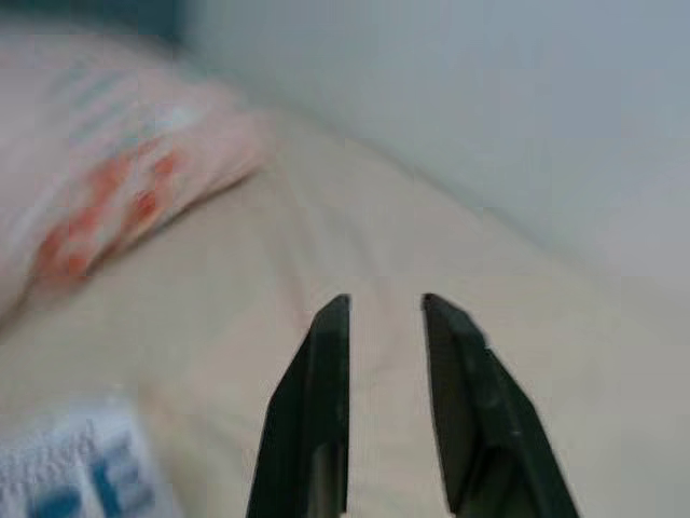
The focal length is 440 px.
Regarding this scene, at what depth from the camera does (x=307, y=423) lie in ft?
0.23

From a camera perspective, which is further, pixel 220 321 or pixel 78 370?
pixel 220 321

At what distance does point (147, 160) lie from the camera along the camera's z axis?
39.9cm

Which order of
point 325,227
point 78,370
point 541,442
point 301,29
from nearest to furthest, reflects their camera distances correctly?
point 541,442
point 78,370
point 325,227
point 301,29

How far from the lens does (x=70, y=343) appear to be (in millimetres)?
337

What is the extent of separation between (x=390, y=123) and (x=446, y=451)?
0.82 m

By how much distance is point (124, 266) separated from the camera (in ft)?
1.37

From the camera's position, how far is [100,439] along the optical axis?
0.873ft

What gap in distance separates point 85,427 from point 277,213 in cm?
34.2

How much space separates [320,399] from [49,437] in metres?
0.28

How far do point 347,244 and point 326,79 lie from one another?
1.462ft

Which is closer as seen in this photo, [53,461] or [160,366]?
[53,461]

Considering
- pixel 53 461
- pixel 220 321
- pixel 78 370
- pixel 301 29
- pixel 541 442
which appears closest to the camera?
pixel 541 442

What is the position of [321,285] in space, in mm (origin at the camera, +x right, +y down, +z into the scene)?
(-26, 34, 477)

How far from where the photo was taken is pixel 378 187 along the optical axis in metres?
0.75

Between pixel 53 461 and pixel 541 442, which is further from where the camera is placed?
pixel 53 461

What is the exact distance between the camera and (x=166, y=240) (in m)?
0.47

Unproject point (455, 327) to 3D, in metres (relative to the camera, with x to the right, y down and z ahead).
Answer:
(0.022, 0.015, 0.087)

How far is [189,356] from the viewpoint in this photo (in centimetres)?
35.9

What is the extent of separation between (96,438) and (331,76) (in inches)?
29.49

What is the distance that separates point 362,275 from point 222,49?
0.65m

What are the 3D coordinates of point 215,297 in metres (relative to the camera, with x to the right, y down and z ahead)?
(-0.126, 0.042, 0.421)

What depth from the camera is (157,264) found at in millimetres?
434
